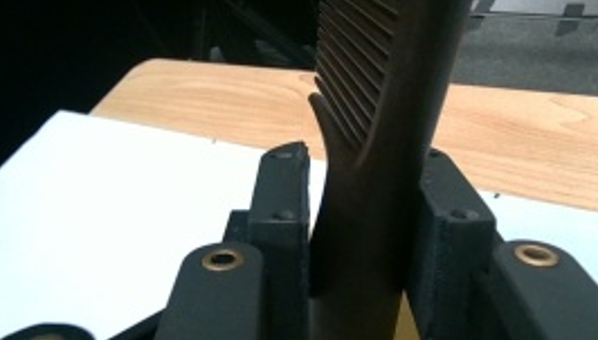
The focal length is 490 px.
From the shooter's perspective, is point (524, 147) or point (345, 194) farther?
point (524, 147)

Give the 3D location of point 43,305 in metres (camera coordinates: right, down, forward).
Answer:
(-0.159, 0.084, 0.304)

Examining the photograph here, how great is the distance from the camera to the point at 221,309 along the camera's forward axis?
2.57 inches

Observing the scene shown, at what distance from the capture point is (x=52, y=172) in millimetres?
399

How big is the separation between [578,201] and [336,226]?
0.686 ft

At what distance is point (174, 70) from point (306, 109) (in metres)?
0.176

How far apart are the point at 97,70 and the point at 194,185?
99.7 cm

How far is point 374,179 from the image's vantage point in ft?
0.288

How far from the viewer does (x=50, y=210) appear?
366 mm

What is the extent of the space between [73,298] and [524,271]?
293 mm

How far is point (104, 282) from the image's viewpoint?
300 mm

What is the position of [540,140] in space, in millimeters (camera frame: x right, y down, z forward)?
(143, -17, 285)

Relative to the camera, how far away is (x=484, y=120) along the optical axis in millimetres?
310

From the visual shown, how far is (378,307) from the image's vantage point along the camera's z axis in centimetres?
9.5

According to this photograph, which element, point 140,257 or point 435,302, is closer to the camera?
point 435,302

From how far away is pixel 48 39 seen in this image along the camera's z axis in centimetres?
109.9

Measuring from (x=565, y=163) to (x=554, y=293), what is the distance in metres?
0.234

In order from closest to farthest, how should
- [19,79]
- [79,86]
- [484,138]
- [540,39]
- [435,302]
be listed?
[435,302] → [484,138] → [19,79] → [79,86] → [540,39]

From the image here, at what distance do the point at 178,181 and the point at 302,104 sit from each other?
0.371ft

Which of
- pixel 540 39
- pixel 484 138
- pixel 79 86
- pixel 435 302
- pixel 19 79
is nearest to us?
pixel 435 302

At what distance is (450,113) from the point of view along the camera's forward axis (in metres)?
0.324

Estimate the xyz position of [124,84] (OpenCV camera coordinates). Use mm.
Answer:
(-173, -85, 497)

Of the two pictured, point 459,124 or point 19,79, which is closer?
point 459,124
